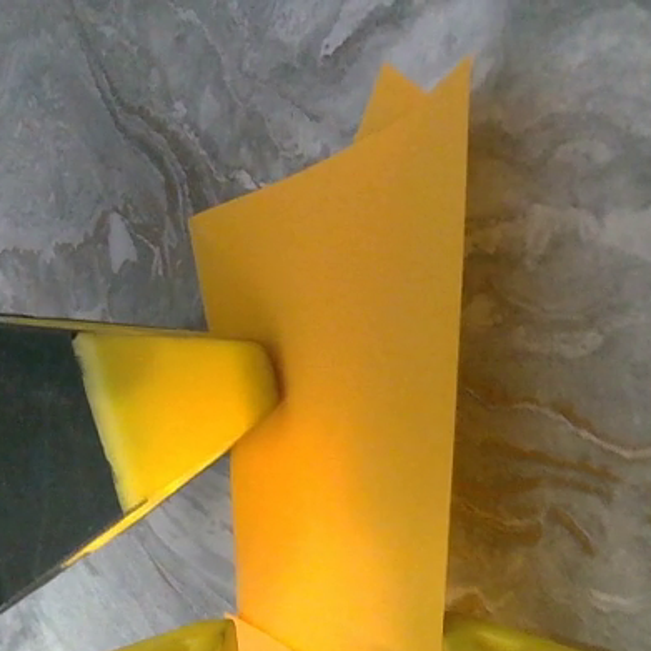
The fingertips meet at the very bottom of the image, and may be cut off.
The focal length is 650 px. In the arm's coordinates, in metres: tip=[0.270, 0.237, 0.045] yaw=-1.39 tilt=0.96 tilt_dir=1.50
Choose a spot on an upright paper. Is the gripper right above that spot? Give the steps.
Upright paper: pixel (348, 332)
Spot straight below the gripper: (471, 583)
Gap right in the image ≈ -0.028 m
Gap up in the image ≈ 0.040 m
Image right, in the arm's axes = (cos(yaw), sin(yaw)) = (cos(-1.39), sin(-1.39)) = (0.180, -0.984)
Image up, in the arm's axes = (-sin(yaw), cos(yaw)) = (0.984, 0.180)
Move = gap right × image right + gap up × image up = -0.028 × (0.180, -0.984) + 0.040 × (0.984, 0.180) = (0.034, 0.035) m
New position = tip + move = (0.270, 0.237) + (0.034, 0.035) = (0.304, 0.272) m
Length of the move = √(0.034² + 0.035²) = 0.049 m
Lined up (within 0.02 m)? 0.049 ≥ 0.02, so no
